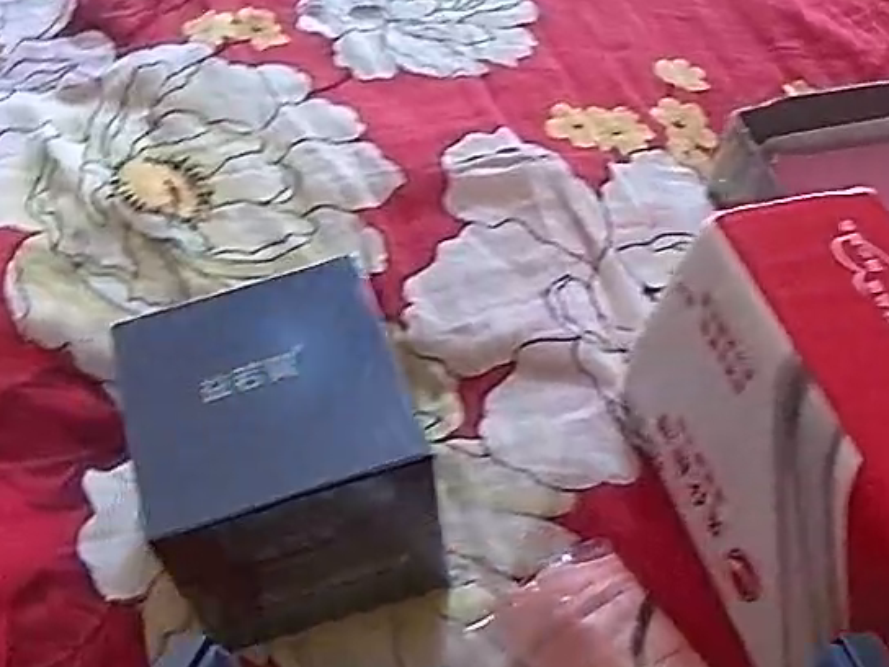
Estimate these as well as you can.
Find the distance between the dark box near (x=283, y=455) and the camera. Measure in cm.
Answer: 23.5 centimeters
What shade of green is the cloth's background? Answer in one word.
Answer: Red.
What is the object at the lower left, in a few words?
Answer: A dark closed box.
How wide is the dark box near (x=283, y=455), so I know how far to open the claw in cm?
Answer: 7.1 centimeters
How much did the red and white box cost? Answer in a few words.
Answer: Can't tell from the photo.
